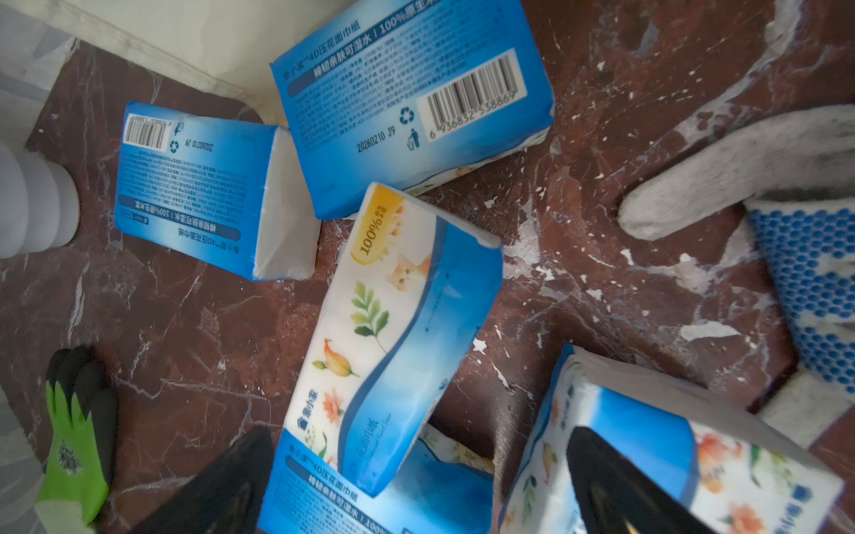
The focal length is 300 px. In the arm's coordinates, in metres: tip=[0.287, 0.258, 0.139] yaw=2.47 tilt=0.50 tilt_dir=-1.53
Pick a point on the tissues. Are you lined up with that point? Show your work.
Tissues: pixel (392, 333)
Going straight down, the gripper lands at: (454, 374)
Offset right in the picture ~ -0.027 m
Offset up in the picture ~ 0.018 m
Picture right, in the arm's axes = (cos(yaw), sin(yaw)) = (cos(2.47), sin(2.47)) = (-0.783, 0.622)
Picture up, in the arm's axes = (-sin(yaw), cos(yaw)) = (-0.622, -0.783)
Move = offset right * picture right + offset up * picture up = -0.027 * (-0.783, 0.622) + 0.018 * (-0.622, -0.783) = (0.010, -0.031) m
Target = tip + move = (0.287, 0.258) + (0.010, -0.031) = (0.297, 0.227) m
Distance to move = sqrt(0.010**2 + (-0.031)**2) = 0.033 m
Lined up (within 0.02 m)? 0.033 >= 0.02, so no
